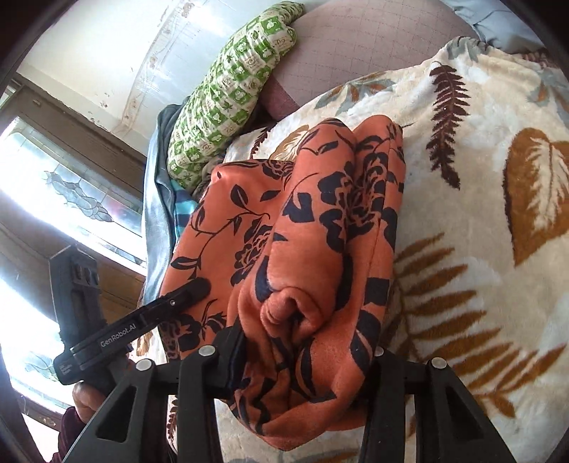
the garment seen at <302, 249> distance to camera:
93 mm.
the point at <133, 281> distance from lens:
884 mm.
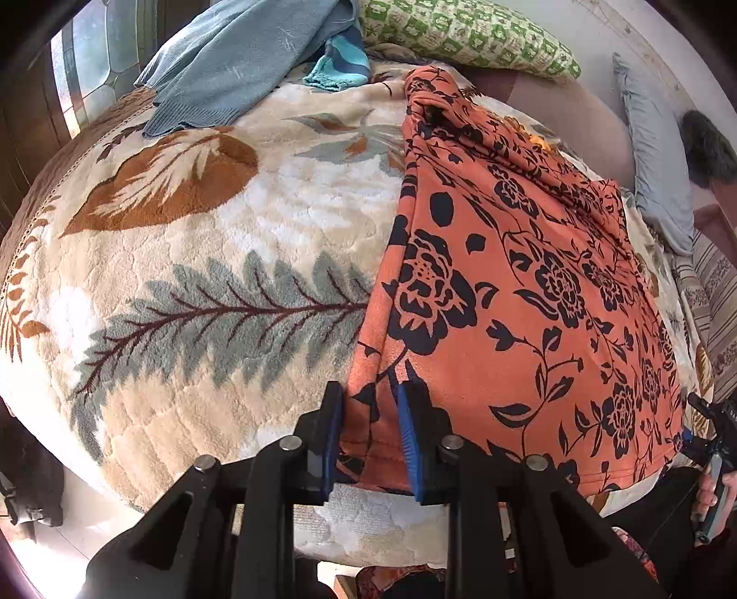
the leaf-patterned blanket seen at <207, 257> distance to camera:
134 mm.
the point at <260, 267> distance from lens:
139 mm.
